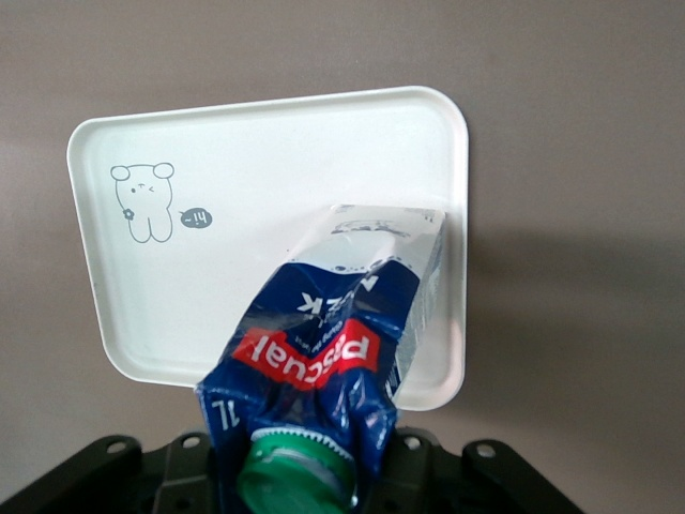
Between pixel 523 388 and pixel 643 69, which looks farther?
pixel 523 388

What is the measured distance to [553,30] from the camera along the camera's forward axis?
9.20 inches

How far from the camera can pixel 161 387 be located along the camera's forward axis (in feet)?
1.22

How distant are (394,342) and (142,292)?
0.959 ft

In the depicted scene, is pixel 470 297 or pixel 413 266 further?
pixel 470 297

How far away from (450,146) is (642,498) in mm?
271

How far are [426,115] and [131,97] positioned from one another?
0.737 feet

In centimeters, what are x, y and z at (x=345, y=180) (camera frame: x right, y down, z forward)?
(0.0, -5.3, 28.2)

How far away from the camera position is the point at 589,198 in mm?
248

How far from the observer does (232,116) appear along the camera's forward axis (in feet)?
0.97

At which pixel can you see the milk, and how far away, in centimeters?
(340,334), 12.9 centimeters

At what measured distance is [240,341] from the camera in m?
0.13

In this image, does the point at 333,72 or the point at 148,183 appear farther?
the point at 148,183

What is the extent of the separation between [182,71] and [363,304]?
0.25 meters

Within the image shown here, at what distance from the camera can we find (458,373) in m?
0.29

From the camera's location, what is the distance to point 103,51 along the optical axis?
313 mm

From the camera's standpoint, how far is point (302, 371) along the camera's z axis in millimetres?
128

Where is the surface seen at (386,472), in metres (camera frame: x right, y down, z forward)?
(0.010, 0.051, 0.099)
